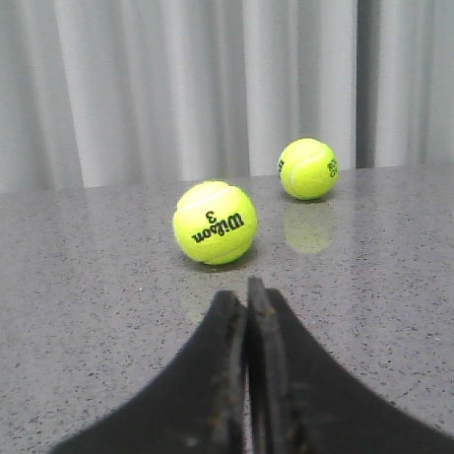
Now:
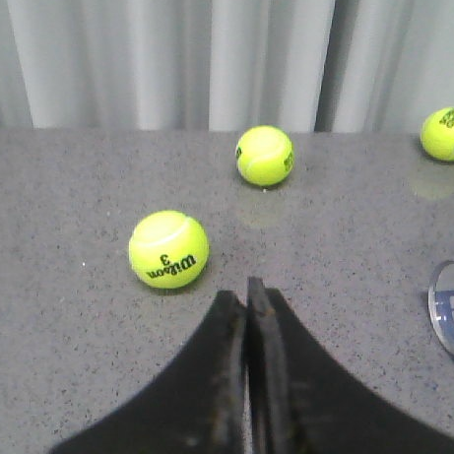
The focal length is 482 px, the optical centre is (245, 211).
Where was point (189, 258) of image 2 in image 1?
[236, 217]
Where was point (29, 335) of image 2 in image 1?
[67, 307]
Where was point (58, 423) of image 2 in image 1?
[94, 368]
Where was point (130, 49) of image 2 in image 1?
[173, 102]
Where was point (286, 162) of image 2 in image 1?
[329, 166]
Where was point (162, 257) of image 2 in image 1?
[208, 214]
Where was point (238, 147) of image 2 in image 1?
[280, 161]
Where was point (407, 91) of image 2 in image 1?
[443, 121]
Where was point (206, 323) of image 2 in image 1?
on the gripper
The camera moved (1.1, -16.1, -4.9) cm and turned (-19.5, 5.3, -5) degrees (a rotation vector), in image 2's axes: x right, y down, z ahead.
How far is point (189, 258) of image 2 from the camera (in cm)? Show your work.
Match in image 1: (236, 217)
Lens distortion: small
Without the rotation = (236, 217) rotated by (19.5, -5.3, 5) degrees = (196, 44)
Shift in y = 44 - 258 = -214 px
Pixels from centre = 44 - 211 = -167 px
Depth = (focal length * move down - pixels from centre * move ahead) / shift = (482 * (-16.1) - (-167) * (-4.9)) / (-214) = (-7760.2 - 818.3) / (-214) = -8578.5 / (-214) = 40.1 cm
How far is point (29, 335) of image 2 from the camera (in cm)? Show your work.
Match in image 1: (67, 307)
Lens distortion: small
Without the rotation = (67, 307) rotated by (19.5, -5.3, 5) degrees = (14, 123)
Shift in y = 123 - 335 = -212 px
Pixels from centre = 123 - 211 = -88 px
Depth = (focal length * move down - pixels from centre * move ahead) / shift = (482 * (-16.1) - (-88) * (-4.9)) / (-212) = (-7760.2 - 431.2) / (-212) = -8191.4 / (-212) = 38.6 cm
